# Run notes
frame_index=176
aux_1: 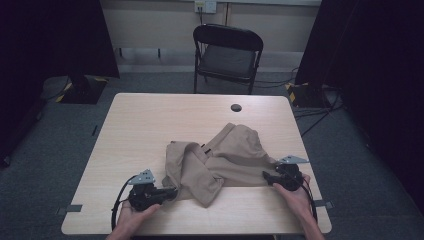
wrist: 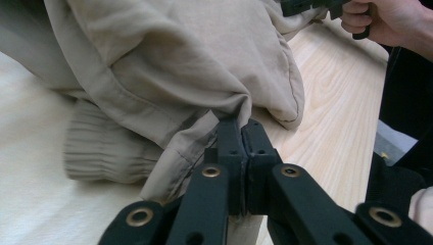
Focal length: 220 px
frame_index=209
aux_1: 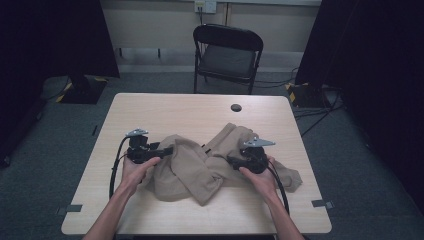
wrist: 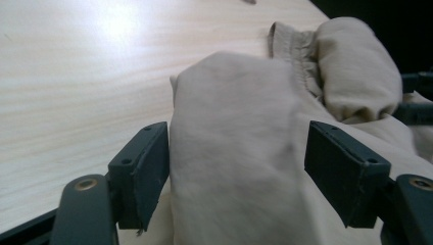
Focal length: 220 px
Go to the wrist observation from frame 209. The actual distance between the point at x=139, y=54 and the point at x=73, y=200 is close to eighteen centimetres.
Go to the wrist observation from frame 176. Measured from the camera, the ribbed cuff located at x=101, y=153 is ten centimetres away.
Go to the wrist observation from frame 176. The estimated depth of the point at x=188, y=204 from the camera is six centimetres.
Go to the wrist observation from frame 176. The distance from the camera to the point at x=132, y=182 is eleven centimetres.
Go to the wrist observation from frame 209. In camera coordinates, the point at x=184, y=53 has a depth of twenty-four centimetres.
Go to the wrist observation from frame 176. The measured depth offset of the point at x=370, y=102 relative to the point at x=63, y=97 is fourteen centimetres.
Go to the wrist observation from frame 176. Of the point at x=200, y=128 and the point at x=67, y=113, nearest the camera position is the point at x=200, y=128.
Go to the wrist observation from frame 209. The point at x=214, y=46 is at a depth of twenty-seven centimetres.
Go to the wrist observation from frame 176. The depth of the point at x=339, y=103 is twenty-five centimetres.
